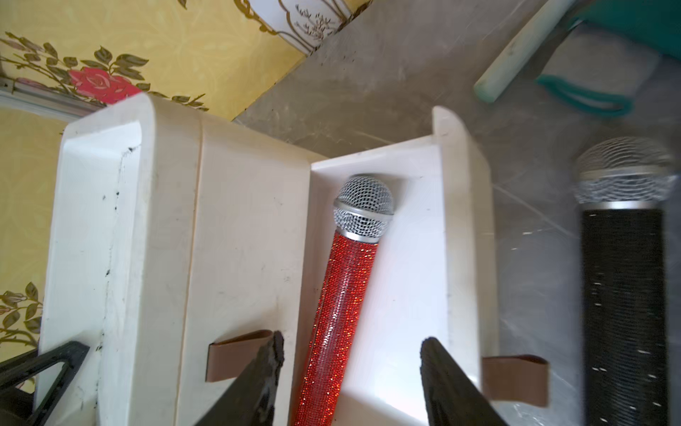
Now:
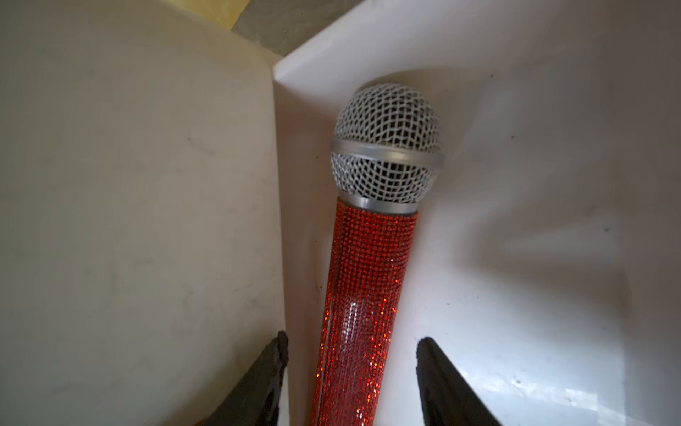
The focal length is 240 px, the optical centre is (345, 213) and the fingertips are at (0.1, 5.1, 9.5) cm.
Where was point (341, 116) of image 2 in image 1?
[341, 190]
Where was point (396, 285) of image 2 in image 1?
[364, 284]
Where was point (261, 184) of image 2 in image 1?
[299, 219]
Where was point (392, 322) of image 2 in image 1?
[359, 308]
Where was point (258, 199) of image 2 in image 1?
[297, 226]
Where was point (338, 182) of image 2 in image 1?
[336, 222]
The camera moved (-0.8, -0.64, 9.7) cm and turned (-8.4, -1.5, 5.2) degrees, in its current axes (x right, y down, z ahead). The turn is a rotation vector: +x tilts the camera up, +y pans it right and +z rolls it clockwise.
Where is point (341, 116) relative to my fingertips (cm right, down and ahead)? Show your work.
Same point in image 1: (341, 190)
Lens distortion: small, but non-square pixels can throw off triangulation
Depth by eye ≈ 11.0 cm
Right of the camera ≈ -0.2 cm
Down from the camera ≈ -4.2 cm
Offset = (right, down, depth) - fingertips = (-0.2, -4.2, 11.0) - (0.1, 5.1, 9.5) = (-0.3, -9.3, 1.5) cm
Is that point where the fingertips would close? no
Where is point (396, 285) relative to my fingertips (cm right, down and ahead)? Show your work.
Same point in image 1: (364, 284)
Lens distortion: small, but non-square pixels can throw off triangulation
Depth by eye ≈ 12.8 cm
Right of the camera ≈ 2.8 cm
Down from the camera ≈ 3.6 cm
Offset = (right, down, depth) - fingertips = (2.8, 3.6, 12.8) - (0.1, 5.1, 9.5) = (2.7, -1.5, 3.3) cm
Is that point where the fingertips would close? no
